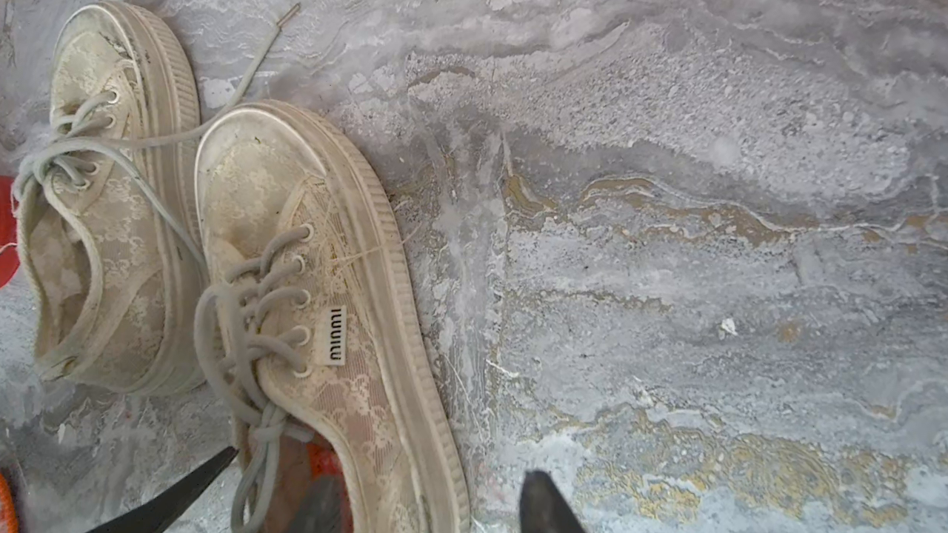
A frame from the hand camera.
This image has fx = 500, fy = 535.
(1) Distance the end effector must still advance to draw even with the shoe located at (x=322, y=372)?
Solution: about 10.7 centimetres
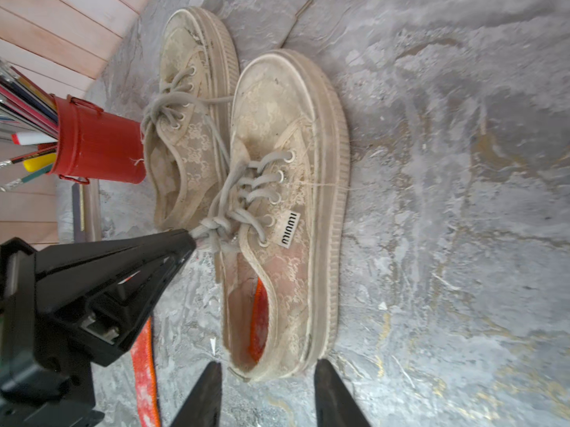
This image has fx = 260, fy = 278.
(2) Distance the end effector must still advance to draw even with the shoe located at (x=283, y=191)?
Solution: about 12.1 centimetres
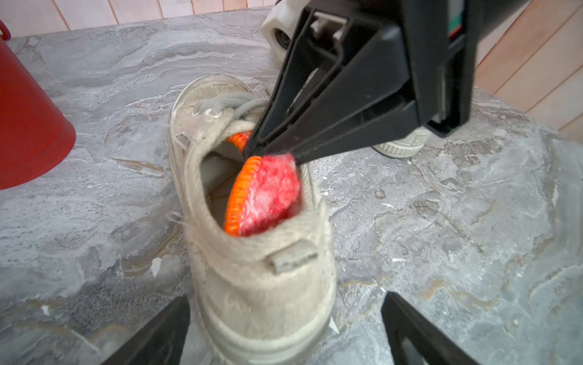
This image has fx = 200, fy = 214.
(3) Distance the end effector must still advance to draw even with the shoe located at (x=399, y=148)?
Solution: about 17.0 centimetres
